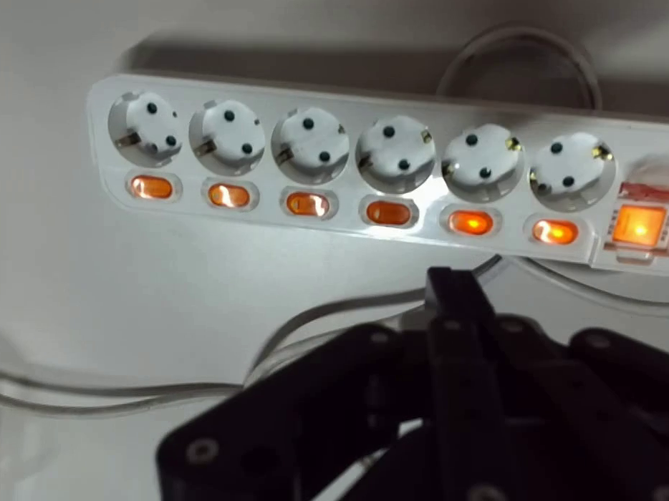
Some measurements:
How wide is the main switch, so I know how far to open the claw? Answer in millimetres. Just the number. 23
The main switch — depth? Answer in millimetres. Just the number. 260
